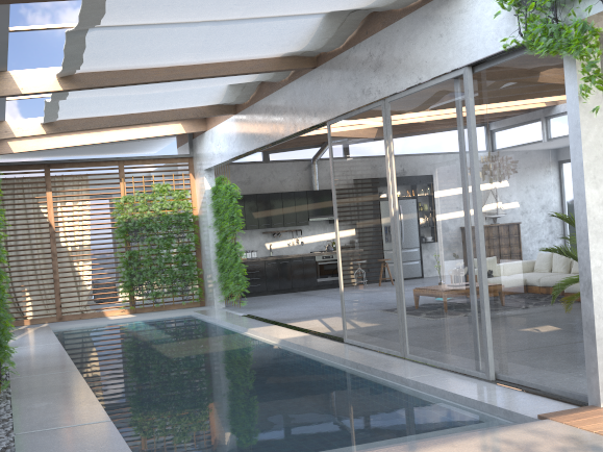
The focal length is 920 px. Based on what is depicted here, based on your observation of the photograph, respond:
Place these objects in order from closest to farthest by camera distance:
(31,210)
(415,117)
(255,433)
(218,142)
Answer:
(255,433)
(415,117)
(218,142)
(31,210)

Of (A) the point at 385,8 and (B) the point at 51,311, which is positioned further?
(B) the point at 51,311

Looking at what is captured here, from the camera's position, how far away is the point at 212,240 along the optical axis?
18.4 meters

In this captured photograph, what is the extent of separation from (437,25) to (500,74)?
106 centimetres

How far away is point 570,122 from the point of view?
6.47 metres

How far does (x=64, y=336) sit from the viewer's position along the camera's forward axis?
1581 cm

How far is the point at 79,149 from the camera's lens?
1855 cm

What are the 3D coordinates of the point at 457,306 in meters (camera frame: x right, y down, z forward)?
(1.43, 0.74, 8.37)

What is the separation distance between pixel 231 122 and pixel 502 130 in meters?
8.88

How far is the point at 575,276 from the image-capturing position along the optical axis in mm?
6699

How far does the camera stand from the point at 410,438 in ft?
20.8

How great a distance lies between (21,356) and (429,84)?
7168 millimetres

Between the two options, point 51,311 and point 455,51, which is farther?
point 51,311

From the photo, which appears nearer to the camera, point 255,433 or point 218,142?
point 255,433

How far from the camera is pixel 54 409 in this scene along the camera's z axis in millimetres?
8357

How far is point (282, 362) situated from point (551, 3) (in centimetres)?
563

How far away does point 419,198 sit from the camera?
9000 mm

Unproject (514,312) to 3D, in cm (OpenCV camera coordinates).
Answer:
(178, 72, 757)

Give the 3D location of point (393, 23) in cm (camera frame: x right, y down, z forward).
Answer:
(93, -204, 930)

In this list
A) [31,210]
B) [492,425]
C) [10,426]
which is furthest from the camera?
[31,210]

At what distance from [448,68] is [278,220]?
13.2 m

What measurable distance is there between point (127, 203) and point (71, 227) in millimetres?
1289

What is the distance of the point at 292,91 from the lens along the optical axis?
1257 centimetres
